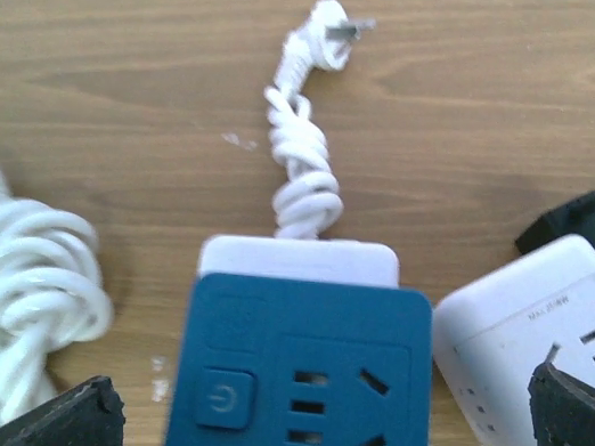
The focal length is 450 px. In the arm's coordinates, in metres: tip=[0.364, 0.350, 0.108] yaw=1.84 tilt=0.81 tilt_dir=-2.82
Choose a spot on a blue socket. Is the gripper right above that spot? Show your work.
Blue socket: pixel (295, 405)
Going straight down, the gripper lands at: (329, 400)
Offset right in the image ≈ -0.009 m
Offset up in the image ≈ -0.001 m
Image right, in the arm's axes = (cos(yaw), sin(yaw)) = (cos(1.84), sin(1.84)) = (-0.266, 0.964)
Image up, in the arm's axes = (-sin(yaw), cos(yaw)) = (-0.964, -0.266)
Move = offset right × image right + offset up × image up = -0.009 × (-0.266, 0.964) + (-0.001) × (-0.964, -0.266) = (0.003, -0.008) m
Goal = tip + move = (0.364, 0.350) + (0.003, -0.008) = (0.367, 0.342) m
Distance to move = √(0.003² + (-0.008)²) = 0.009 m
Lined up (within 0.02 m)? 0.009 < 0.02, so yes
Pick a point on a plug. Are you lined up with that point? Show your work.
Plug: pixel (329, 23)
Going straight down, the gripper lands at: (329, 400)
Offset right in the image ≈ -0.001 m
Offset up in the image ≈ 0.179 m
Image right, in the arm's axes = (cos(yaw), sin(yaw)) = (cos(1.84), sin(1.84)) = (-0.266, 0.964)
Image up, in the arm's axes = (-sin(yaw), cos(yaw)) = (-0.964, -0.266)
Move = offset right × image right + offset up × image up = -0.001 × (-0.266, 0.964) + 0.179 × (-0.964, -0.266) = (-0.172, -0.049) m
Goal = tip + move = (0.364, 0.350) + (-0.172, -0.049) = (0.192, 0.301) m
Distance to move = √((-0.172)² + (-0.049)²) = 0.179 m
Lined up (within 0.02 m)? 0.179 ≥ 0.02, so no
